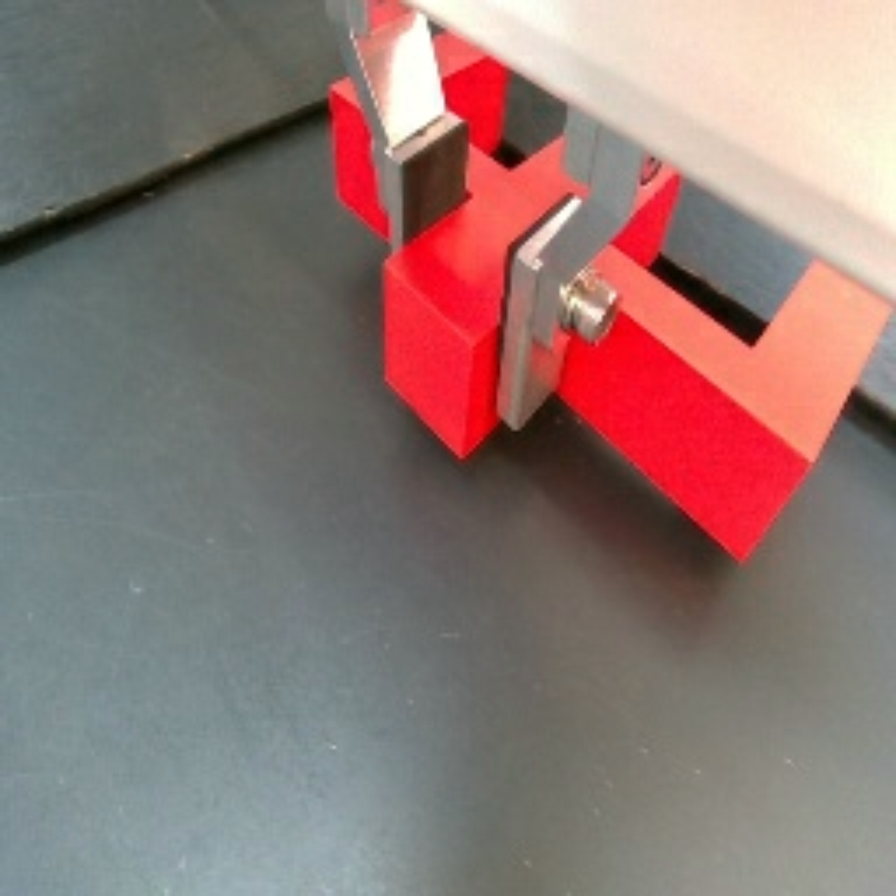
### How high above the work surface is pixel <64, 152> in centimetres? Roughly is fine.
Measured up from the work surface, pixel <64, 152> is at 2 centimetres.

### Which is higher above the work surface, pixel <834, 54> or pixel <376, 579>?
The one that's higher is pixel <834, 54>.

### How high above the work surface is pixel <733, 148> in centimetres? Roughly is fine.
Measured up from the work surface, pixel <733, 148> is at 9 centimetres.

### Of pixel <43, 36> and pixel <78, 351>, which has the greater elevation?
Of pixel <43, 36> and pixel <78, 351>, pixel <43, 36> is higher.

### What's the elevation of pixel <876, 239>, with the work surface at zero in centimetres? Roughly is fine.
Relative to the work surface, the height of pixel <876, 239> is 9 centimetres.

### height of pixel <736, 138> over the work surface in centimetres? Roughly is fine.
Relative to the work surface, the height of pixel <736, 138> is 9 centimetres.

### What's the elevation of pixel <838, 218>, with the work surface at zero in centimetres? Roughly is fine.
Pixel <838, 218> is 9 centimetres above the work surface.

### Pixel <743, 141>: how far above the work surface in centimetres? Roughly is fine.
Relative to the work surface, the height of pixel <743, 141> is 9 centimetres.

